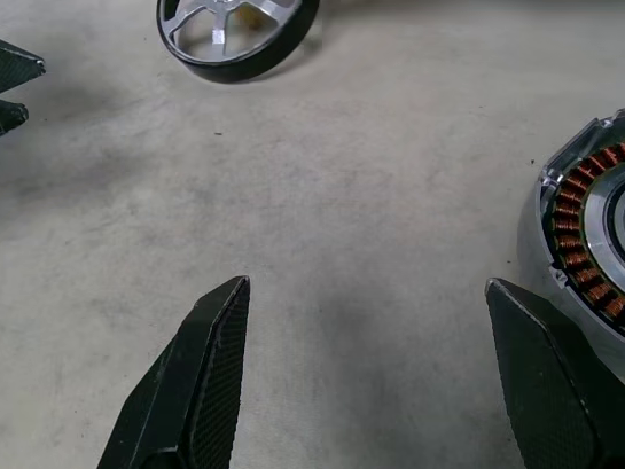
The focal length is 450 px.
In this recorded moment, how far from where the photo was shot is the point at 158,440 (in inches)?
2.44

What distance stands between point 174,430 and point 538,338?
6.3 cm

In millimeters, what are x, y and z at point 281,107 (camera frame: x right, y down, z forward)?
(-14, -56, 198)

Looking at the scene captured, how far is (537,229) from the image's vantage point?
0.135 m

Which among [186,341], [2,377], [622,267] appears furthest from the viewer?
[2,377]

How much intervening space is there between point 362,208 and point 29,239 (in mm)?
132

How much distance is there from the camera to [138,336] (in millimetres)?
155

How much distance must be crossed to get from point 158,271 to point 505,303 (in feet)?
0.395

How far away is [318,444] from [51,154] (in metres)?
0.166

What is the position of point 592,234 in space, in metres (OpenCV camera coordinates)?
(0.081, 0.000, 0.129)

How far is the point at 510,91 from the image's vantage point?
0.612ft

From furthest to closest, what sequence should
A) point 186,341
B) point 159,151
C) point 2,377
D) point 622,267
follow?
point 159,151
point 2,377
point 622,267
point 186,341

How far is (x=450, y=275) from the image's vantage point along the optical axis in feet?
0.493

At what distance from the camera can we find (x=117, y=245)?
6.84 inches

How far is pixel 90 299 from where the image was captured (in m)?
0.164

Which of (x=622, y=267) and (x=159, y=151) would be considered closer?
(x=622, y=267)

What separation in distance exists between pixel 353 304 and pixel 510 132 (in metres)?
0.093

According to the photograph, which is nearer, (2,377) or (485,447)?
(485,447)

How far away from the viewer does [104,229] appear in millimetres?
178

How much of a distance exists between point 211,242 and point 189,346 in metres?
0.096

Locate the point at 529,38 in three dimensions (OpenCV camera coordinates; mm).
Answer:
(98, -89, 200)

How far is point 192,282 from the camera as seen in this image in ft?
0.535
